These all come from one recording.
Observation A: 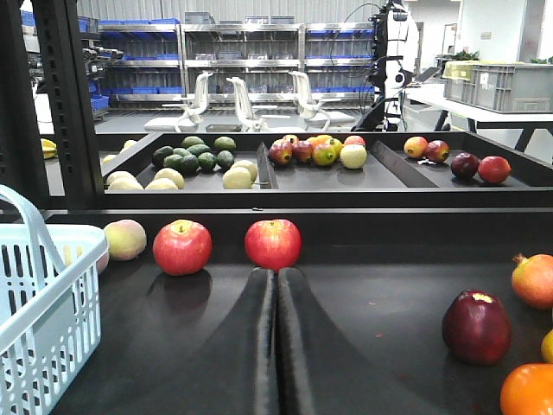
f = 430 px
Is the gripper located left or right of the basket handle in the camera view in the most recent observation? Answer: right
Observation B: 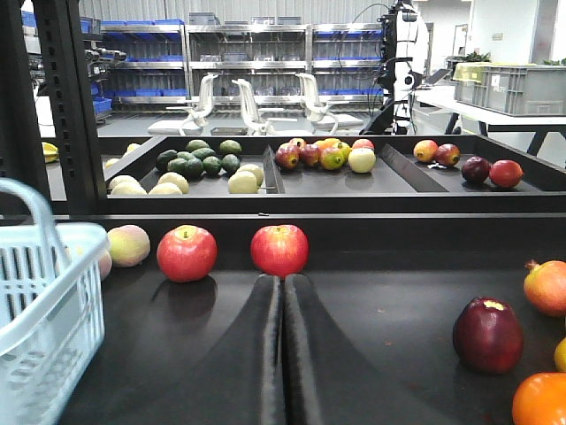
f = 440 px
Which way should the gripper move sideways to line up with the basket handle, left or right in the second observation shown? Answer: left
